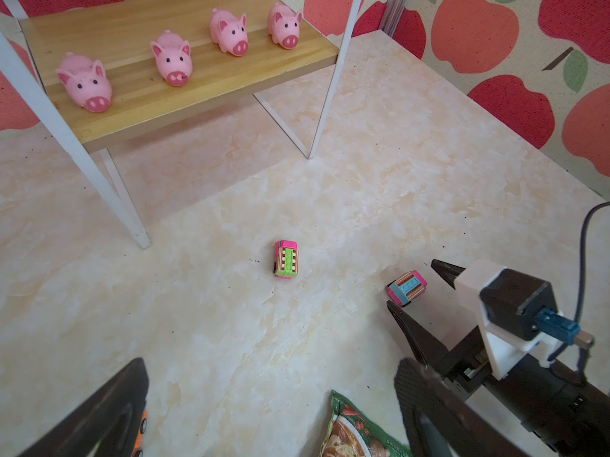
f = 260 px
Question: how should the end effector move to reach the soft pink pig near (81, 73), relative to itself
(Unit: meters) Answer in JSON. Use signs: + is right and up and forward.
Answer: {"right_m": -0.145, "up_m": 0.095, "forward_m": 0.165}

